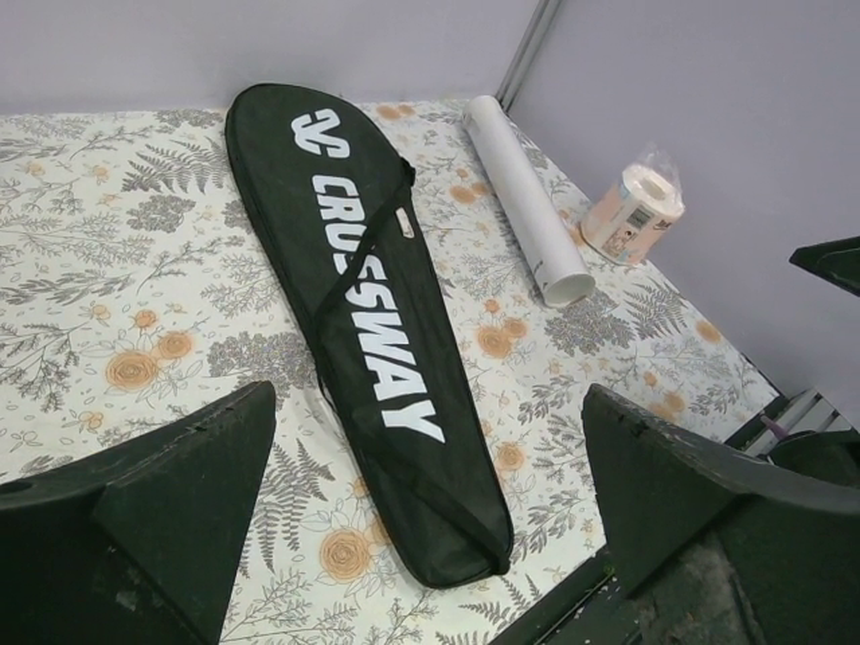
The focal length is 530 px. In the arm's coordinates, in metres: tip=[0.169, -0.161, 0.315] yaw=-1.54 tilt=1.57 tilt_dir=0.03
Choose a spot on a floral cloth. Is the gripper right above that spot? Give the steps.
Floral cloth: pixel (144, 308)
Spot straight below the gripper: (290, 616)
Gap right in the picture ≈ -0.177 m
Gap up in the picture ≈ 0.243 m
Picture right, in the arm's axes = (cos(yaw), sin(yaw)) = (cos(-1.54), sin(-1.54)) = (0.031, -1.000)
Picture up, in the arm's axes = (-sin(yaw), cos(yaw)) = (1.000, 0.031)
Move = gap right · picture right + gap up · picture up = -0.177 · (0.031, -1.000) + 0.243 · (1.000, 0.031) = (0.238, 0.185) m
Goal = tip + move = (0.169, -0.161) + (0.238, 0.185) = (0.407, 0.024) m
Length of the move = √(0.238² + 0.185²) = 0.301 m
Lined up (within 0.02 m)? 0.301 ≥ 0.02, so no
